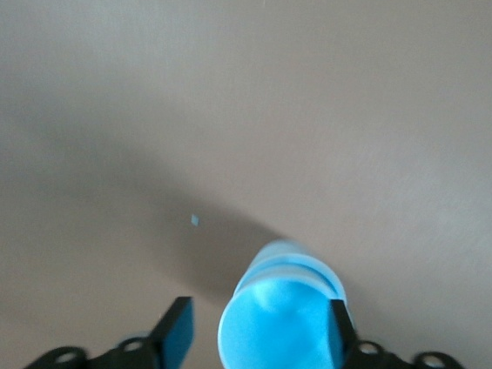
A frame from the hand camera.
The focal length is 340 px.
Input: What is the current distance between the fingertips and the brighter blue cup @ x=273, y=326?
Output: 99 mm
